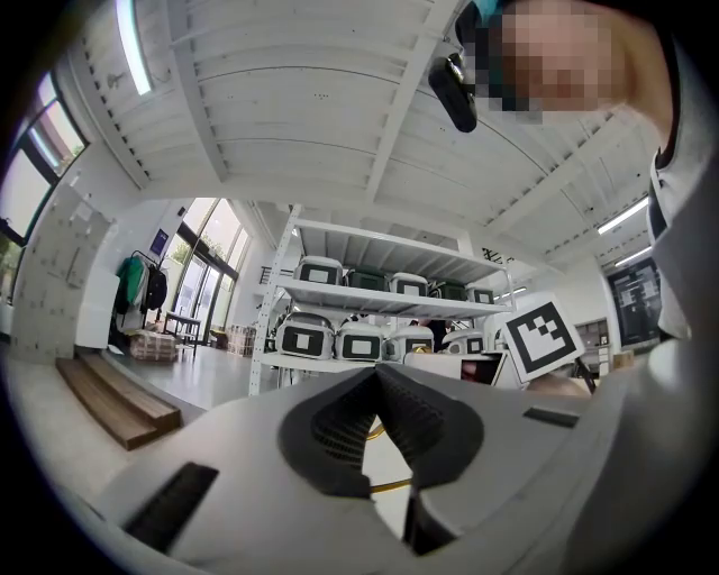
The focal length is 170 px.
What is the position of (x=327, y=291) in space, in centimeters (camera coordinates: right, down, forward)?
(-19.9, 2.7, 89.9)

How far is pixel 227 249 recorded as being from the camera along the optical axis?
3.324 metres

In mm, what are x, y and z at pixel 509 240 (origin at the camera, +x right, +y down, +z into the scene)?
(2296, -722, 2159)

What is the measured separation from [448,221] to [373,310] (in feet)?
4.926

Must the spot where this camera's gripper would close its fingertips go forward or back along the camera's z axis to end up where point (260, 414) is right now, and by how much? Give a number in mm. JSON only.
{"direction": "back", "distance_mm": 53}

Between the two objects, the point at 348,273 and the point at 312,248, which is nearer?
the point at 348,273

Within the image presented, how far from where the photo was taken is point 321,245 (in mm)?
1223

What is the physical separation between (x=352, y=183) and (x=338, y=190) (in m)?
0.168

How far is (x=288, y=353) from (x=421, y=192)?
1.991 metres

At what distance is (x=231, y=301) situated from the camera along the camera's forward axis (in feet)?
11.901

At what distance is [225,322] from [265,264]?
77.58 inches

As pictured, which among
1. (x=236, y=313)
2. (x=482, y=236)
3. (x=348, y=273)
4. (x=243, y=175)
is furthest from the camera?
(x=236, y=313)

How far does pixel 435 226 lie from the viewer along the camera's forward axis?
6.230 feet

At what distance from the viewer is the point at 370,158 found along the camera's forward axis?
1.398m

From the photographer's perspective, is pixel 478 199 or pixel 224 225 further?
pixel 224 225

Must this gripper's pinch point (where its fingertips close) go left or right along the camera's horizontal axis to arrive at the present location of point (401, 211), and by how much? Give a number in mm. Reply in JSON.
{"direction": "right", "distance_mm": 409}

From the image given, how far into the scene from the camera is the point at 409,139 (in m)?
1.178

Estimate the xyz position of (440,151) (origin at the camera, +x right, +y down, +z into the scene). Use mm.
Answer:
(699, -1241, 1231)

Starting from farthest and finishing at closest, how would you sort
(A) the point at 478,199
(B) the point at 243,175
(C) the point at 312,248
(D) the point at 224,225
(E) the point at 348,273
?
(D) the point at 224,225
(A) the point at 478,199
(B) the point at 243,175
(C) the point at 312,248
(E) the point at 348,273

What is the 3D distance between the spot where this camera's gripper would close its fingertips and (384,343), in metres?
0.965

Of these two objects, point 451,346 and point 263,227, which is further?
point 263,227

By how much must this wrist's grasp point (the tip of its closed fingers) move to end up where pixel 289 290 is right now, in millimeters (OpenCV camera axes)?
(-468, -29, 878)

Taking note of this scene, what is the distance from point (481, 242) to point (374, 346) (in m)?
2.043

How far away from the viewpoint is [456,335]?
1272 millimetres

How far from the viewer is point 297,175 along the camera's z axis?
1584mm

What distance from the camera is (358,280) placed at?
1074 mm

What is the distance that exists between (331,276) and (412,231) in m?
3.470
